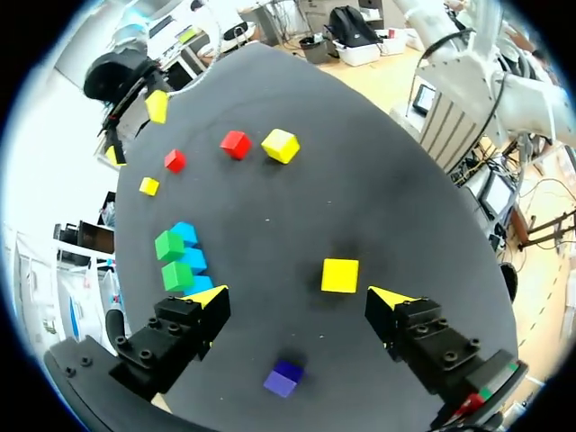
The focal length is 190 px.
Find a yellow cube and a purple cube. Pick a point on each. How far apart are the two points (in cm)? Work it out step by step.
Yellow cube: at (339, 275), depth ~ 16.4 cm
Purple cube: at (283, 379), depth ~ 14.7 cm
Difference across the image ~ 12.8 cm
Depth difference = 16.4 - 14.7 = 1.7 cm
Straight-line distance = sqrt(difference across the image**2 + depth difference**2) = sqrt(12.8**2 + 1.7**2) = 12.9 cm
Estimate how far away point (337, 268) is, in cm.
16.7
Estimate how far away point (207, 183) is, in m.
0.28
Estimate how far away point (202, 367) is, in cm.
20.0
